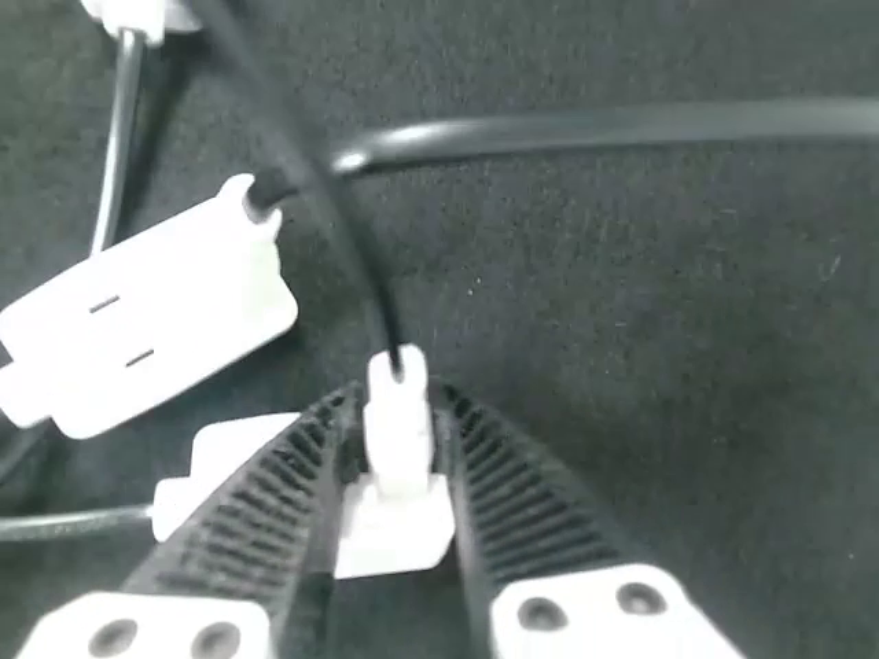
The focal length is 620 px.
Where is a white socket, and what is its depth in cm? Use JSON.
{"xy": [153, 321], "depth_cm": 11.7}
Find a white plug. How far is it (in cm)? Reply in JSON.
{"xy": [398, 448], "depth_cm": 11.5}
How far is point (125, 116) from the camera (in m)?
0.141
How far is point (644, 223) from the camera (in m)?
0.160
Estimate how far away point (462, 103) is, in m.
0.155
